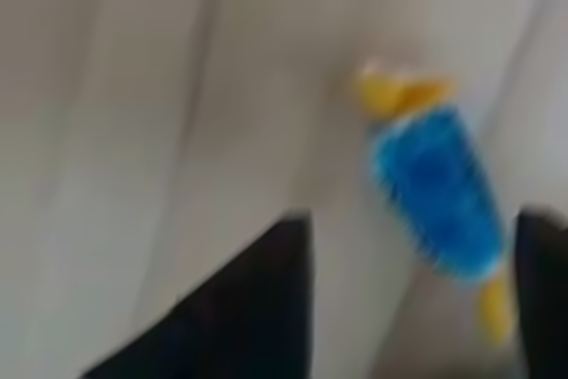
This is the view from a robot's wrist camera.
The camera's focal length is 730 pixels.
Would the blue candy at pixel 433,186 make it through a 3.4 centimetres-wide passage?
Yes.
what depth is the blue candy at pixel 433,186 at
Depth: 12.5 centimetres.
